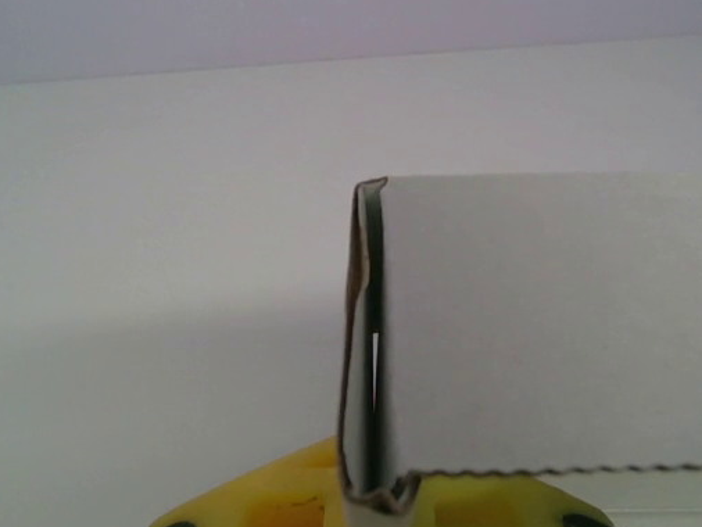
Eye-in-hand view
Where along the depth axis is the surface at (x=441, y=57), counting from the camera?
(A) 53.5 cm (B) 29.1 cm (C) 15.8 cm (D) 8.6 cm
A

Is the surface at (x=287, y=9) less than 30 cm from the camera?
(A) No (B) Yes
A

Along the viewing direction, how far away is the surface at (x=85, y=379)?
(A) 24.7 cm (B) 13.9 cm
A

Please report the distance between the lens and the surface at (x=421, y=146).
(A) 69.3 cm (B) 41.0 cm
B

